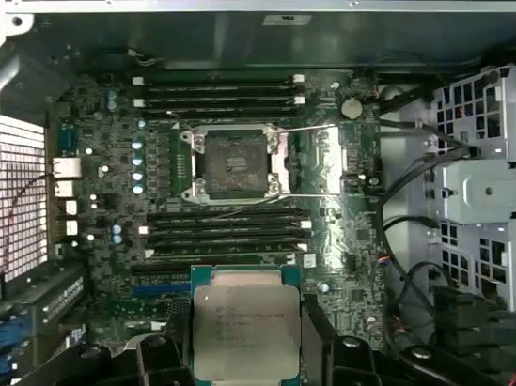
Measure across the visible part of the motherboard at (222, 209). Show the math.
Real span ≈ 27.6 cm
Endpoints: (77, 211), (370, 207)
Apparent span = √((370 − 77)² + (211 − 207)²) = 293 px
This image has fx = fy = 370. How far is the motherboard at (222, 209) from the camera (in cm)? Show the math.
Distance from the camera = focal length × real span / apparent span = 370 × 27.6 / 293 = 34.9 cm
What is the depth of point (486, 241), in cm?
31.3
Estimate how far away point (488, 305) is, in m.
0.292
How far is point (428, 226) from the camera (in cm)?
37.4
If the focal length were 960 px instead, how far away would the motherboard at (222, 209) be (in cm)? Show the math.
Distance from the camera = focal length × real span / apparent span = 960 × 27.6 / 293 = 90.4 cm
